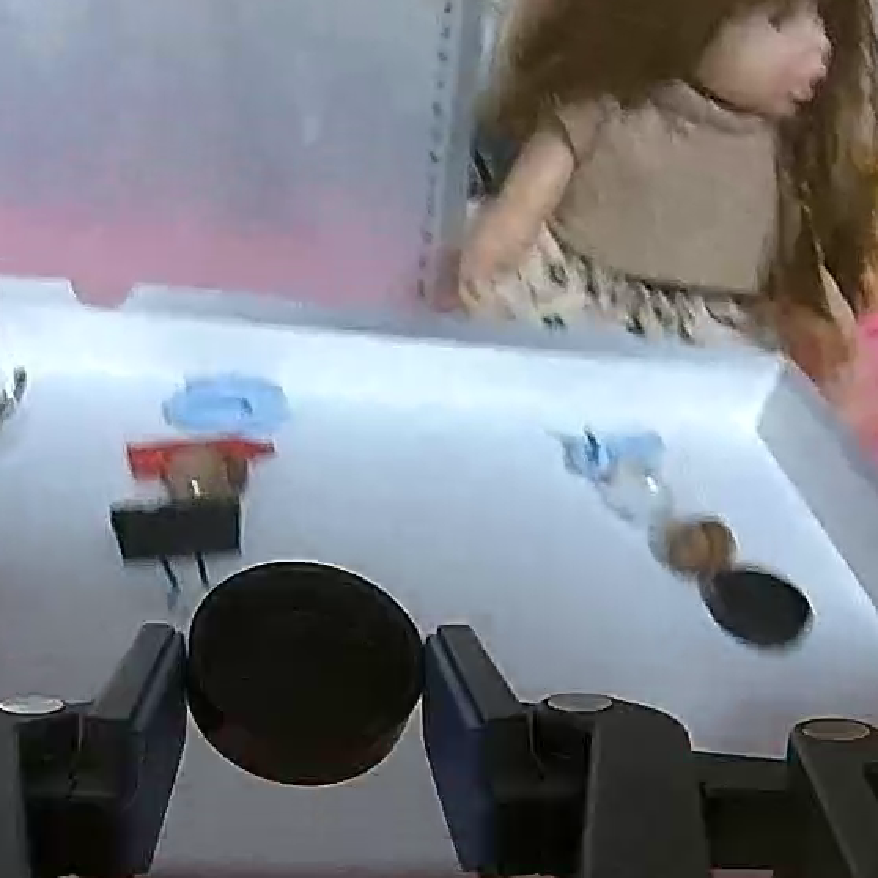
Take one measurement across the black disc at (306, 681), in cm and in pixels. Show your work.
Real size ≈ 3.2 cm
Edge pixels: (306, 562), (306, 785)
Size in the image = 785 - 562 = 223 px
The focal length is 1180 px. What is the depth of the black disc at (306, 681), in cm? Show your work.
Depth = focal length * real size / size in the image = 1180 * 3.2 / 223 = 16.9 cm
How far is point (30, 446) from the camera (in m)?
0.353
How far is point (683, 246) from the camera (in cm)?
46.6
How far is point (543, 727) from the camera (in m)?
0.104
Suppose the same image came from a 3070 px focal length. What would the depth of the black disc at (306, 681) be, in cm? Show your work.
Depth = focal length * real size / size in the image = 3070 * 3.2 / 223 = 44.1 cm
